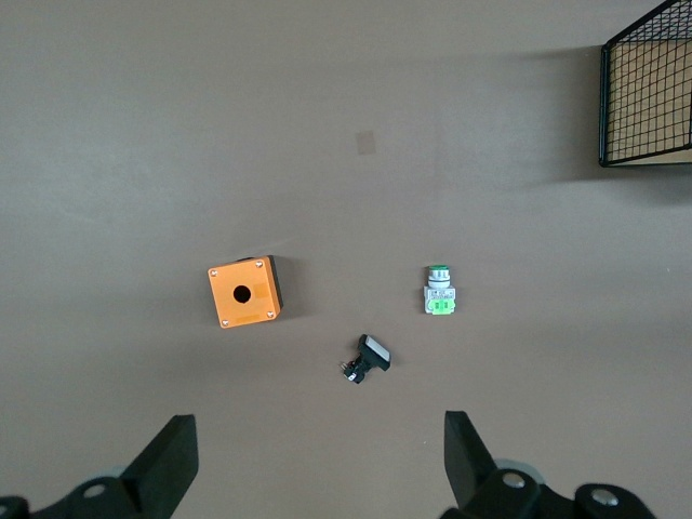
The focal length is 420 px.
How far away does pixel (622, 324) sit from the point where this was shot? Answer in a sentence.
Pixel (622, 324) has a depth from the camera of 58.7 centimeters.
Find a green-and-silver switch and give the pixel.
(439, 292)
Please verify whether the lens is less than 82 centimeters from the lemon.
There isn't a lemon in this view.
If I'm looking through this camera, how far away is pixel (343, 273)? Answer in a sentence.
Measured from the camera, pixel (343, 273) is 57.7 centimeters away.
